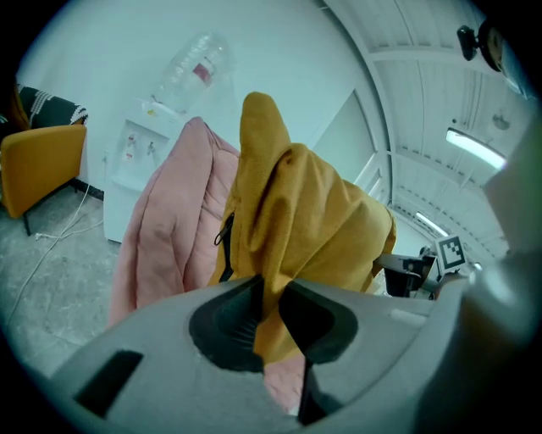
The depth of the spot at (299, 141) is 113.2 centimetres.
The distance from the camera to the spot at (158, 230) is 18.0 centimetres.
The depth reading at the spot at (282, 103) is 87.4 centimetres.
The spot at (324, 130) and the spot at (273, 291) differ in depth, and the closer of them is the spot at (273, 291).
